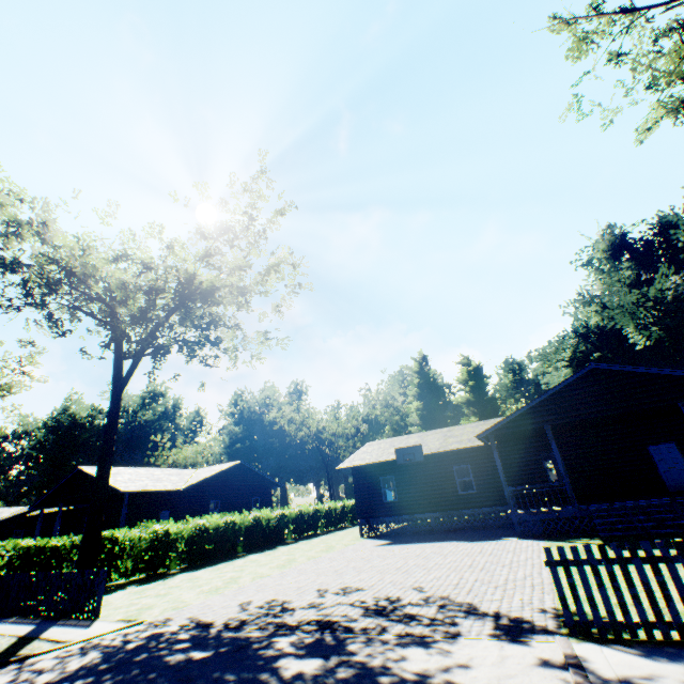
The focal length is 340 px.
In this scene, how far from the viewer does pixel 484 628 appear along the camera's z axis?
6.18 meters

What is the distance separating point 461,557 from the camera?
498 inches

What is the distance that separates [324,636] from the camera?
670cm

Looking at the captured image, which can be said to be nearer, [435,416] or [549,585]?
[549,585]

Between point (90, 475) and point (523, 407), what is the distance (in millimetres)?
27930

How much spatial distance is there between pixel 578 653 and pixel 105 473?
17185 millimetres

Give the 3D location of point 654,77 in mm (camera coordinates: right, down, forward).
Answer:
(14682, -12423, 16062)

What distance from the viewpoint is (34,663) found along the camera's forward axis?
7.07 metres

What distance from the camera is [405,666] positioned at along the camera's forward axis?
5.06m

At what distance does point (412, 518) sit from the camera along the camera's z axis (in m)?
21.9

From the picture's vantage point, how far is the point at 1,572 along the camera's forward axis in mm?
13477

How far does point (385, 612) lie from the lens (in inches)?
301

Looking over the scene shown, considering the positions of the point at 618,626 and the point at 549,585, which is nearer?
the point at 618,626

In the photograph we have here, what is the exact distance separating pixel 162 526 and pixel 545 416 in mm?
20107

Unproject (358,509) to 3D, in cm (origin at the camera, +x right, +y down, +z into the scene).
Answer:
(114, 1150, 2352)

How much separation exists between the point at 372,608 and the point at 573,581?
4.63m

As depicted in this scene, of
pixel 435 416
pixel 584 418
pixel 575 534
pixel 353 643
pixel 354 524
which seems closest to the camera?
pixel 353 643

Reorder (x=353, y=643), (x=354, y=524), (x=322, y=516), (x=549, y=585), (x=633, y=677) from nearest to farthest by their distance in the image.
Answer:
(x=633, y=677) → (x=353, y=643) → (x=549, y=585) → (x=322, y=516) → (x=354, y=524)

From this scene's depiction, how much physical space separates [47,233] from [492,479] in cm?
2667

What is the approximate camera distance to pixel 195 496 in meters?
26.7

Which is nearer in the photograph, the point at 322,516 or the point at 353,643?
the point at 353,643

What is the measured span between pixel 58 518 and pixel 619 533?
3362 centimetres

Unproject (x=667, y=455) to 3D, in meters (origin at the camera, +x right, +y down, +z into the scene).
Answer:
(16.46, 5.76, 17.30)
